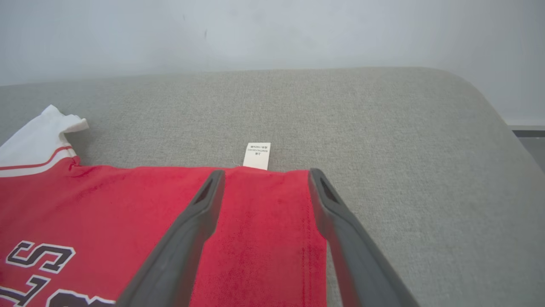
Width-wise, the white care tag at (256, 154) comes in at 2.8 centimetres.
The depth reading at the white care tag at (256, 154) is 23.2 centimetres.
